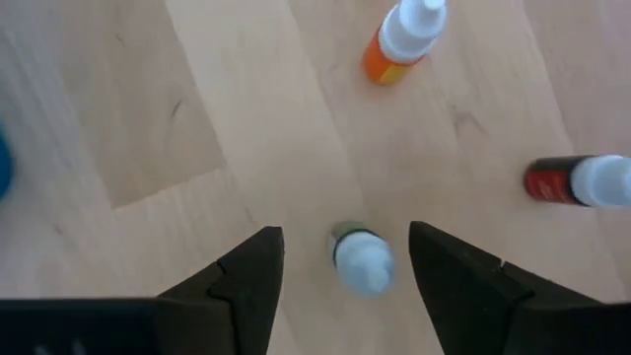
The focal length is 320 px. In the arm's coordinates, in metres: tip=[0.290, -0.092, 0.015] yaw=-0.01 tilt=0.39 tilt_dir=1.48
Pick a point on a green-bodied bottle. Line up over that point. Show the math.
Green-bodied bottle: pixel (364, 261)
Going straight down, the gripper lands at: (349, 232)
Error right in the picture ≈ 0.003 m
Error up in the picture ≈ -0.007 m
Picture right, in the arm's axes = (cos(yaw), sin(yaw)) = (cos(-0.01), sin(-0.01)) = (1.000, -0.010)
Picture up, in the arm's axes = (-sin(yaw), cos(yaw)) = (0.010, 1.000)
Move = error right × picture right + error up × picture up = 0.003 × (1.000, -0.010) + (-0.007) × (0.010, 1.000) = (0.003, -0.007) m
New position = tip + move = (0.290, -0.092) + (0.003, -0.007) = (0.293, -0.099) m
Length of the move = √(0.003² + (-0.007)²) = 0.008 m
Lined up before moving (within 0.02 m)? 0.008 < 0.02, so yes
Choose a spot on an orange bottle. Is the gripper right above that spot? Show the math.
Orange bottle: pixel (400, 39)
Going straight down, the gripper lands at: (349, 232)
Error right in the picture ≈ 0.015 m
Error up in the picture ≈ 0.062 m
Picture right, in the arm's axes = (cos(yaw), sin(yaw)) = (cos(-0.01), sin(-0.01)) = (1.000, -0.010)
Picture up, in the arm's axes = (-sin(yaw), cos(yaw)) = (0.010, 1.000)
Move = error right × picture right + error up × picture up = 0.015 × (1.000, -0.010) + 0.062 × (0.010, 1.000) = (0.016, 0.062) m
New position = tip + move = (0.290, -0.092) + (0.016, 0.062) = (0.306, -0.030) m
Length of the move = √(0.016² + 0.062²) = 0.064 m
Lined up (within 0.02 m)? 0.064 ≥ 0.02, so no
